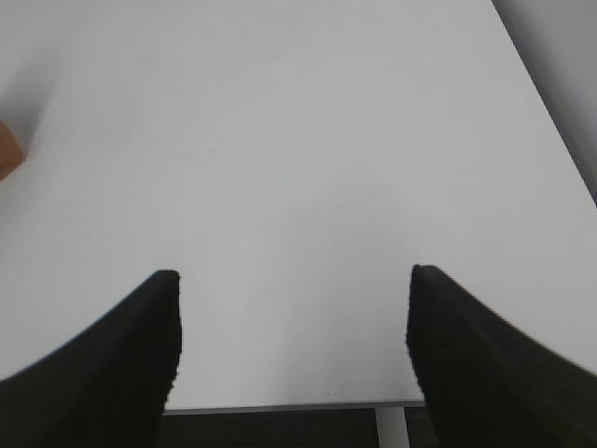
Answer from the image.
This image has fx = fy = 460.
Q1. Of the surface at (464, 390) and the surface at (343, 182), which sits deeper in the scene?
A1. the surface at (343, 182)

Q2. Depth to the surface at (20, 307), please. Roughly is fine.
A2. 15 inches

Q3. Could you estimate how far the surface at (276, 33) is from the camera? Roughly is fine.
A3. 23 inches

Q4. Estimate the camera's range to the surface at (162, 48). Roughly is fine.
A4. 23 inches

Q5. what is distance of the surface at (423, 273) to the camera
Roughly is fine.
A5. 4 inches

